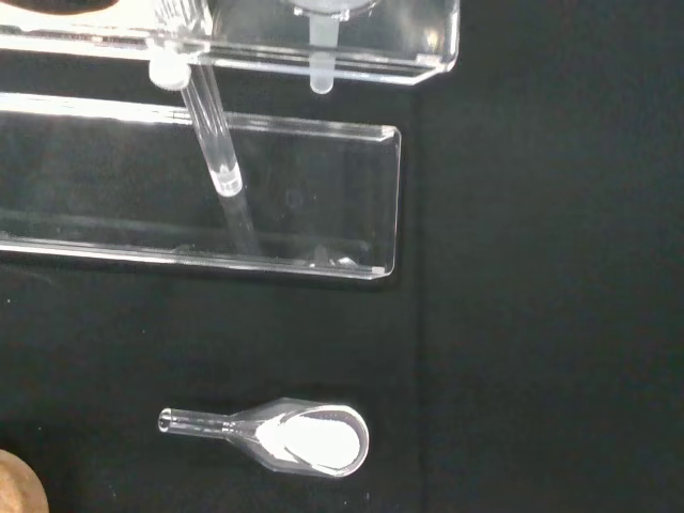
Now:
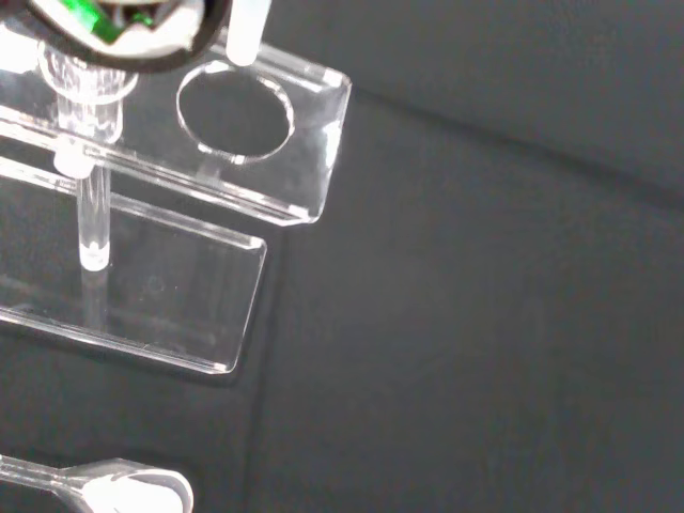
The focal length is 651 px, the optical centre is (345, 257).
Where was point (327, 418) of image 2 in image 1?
[508, 311]
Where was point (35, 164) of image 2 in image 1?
[149, 100]
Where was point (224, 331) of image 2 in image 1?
[375, 236]
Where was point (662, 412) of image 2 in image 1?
out of view
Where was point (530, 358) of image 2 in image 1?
out of view
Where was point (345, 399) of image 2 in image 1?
[525, 287]
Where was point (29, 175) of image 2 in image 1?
[146, 113]
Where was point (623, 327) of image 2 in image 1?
out of view
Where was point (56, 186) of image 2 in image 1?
[173, 119]
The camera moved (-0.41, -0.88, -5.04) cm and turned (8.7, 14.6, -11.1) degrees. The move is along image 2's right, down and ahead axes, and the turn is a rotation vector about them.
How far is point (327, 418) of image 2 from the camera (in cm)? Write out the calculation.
In image 1: (508, 311)
Lens distortion: small
Without the rotation = (508, 311) rotated by (-8.7, -14.6, 11.1) degrees = (319, 424)
Disparity in x = 319 − 327 = -8 px, too small to triangulate
Estimated depth ≈ 42.1 cm
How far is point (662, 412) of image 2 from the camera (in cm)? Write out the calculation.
In image 1: out of view, so can't triangulate
Estimated depth ≈ 51.8 cm
